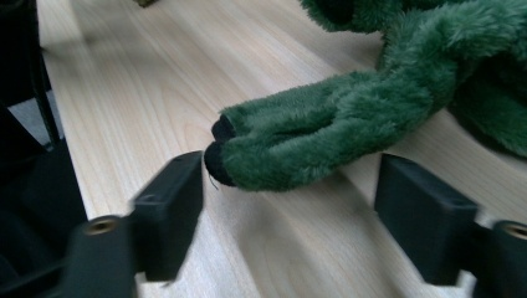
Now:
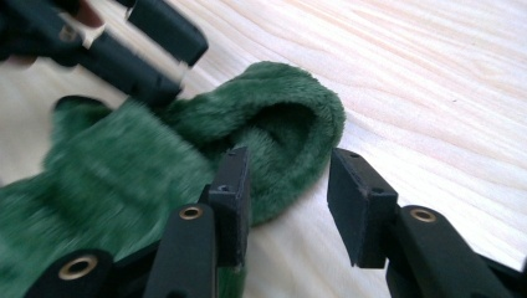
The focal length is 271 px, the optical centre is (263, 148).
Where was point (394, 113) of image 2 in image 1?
out of view
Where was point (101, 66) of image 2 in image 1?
moved
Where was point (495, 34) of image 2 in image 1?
out of view
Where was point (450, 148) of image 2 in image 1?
out of view
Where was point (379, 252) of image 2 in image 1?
on the gripper
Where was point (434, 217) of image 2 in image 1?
on the gripper
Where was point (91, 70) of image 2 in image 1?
moved
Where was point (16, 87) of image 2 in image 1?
out of view
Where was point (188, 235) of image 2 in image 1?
on the gripper
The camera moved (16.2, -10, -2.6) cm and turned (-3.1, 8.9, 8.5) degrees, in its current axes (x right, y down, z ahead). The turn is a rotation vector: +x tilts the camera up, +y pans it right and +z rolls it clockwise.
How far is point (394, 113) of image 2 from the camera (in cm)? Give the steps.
In image 1: out of view, so can't triangulate
Depth by eye ≈ 17.2 cm
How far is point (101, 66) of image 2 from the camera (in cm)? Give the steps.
In image 1: it moved, so can't triangulate
Depth by eye ≈ 11.8 cm
